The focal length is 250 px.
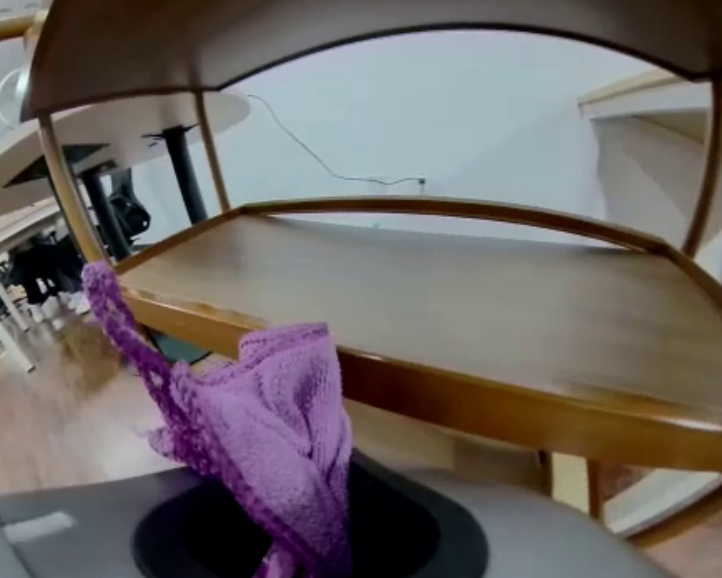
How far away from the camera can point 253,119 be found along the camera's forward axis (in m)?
1.07

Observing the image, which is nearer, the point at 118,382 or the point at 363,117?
the point at 118,382

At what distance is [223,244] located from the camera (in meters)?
0.26

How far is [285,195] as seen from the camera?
1257mm

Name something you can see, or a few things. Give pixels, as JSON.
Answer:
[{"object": "cloth", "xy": [273, 408]}]

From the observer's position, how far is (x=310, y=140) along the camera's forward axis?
1059 mm

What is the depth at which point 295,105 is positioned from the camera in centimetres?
98.6

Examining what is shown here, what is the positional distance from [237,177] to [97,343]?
1.17m

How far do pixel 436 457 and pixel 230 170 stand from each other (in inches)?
63.14

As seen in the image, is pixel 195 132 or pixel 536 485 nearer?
pixel 536 485

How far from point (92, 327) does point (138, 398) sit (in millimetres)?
806

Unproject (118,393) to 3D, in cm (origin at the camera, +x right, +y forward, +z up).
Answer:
(-85.8, 59.5, -34.7)

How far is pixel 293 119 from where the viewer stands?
3.354 ft

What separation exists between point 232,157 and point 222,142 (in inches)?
4.14

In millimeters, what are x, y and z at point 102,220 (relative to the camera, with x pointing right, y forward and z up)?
(-962, 665, 311)

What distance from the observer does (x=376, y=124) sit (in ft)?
3.06

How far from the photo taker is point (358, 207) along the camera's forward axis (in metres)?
0.34

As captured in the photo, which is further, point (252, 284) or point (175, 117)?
point (175, 117)
